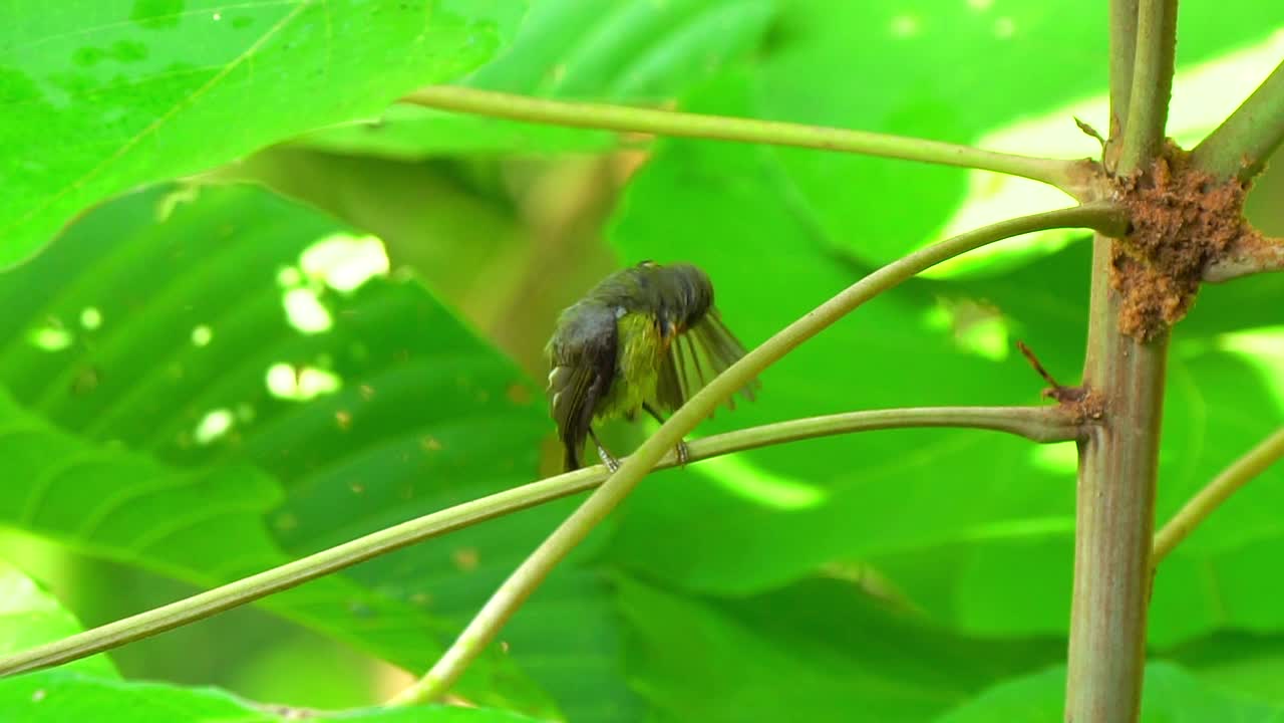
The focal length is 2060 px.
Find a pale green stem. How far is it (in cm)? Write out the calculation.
Location: (700, 411)
Opposite edges: (397, 699), (1110, 205)
Size in pixels = sqrt((1110 - 397)^2 + (699 - 205)^2) = 867 px
True size: about 24.8 cm
Depth = focal length * true size / size in pixels = 2060 * 24.8 / 867 = 58.9 cm
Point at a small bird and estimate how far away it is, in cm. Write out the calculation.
Location: (636, 351)
Opposite edges: (554, 419), (713, 289)
Size in pixels = sqrt((713 - 554)^2 + (419 - 289)^2) = 205 px
True size: about 7.5 cm
Depth = focal length * true size / size in pixels = 2060 * 7.5 / 205 = 75.4 cm
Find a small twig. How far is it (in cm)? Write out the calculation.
Location: (739, 132)
Opposite edges: (406, 95), (1078, 173)
Size in pixels = sqrt((1078 - 406)^2 + (173 - 95)^2) = 677 px
True size: about 22.1 cm
Depth = focal length * true size / size in pixels = 2060 * 22.1 / 677 = 67.2 cm
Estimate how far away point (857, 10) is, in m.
0.994
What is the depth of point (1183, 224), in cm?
60.4
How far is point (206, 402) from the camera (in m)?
0.916
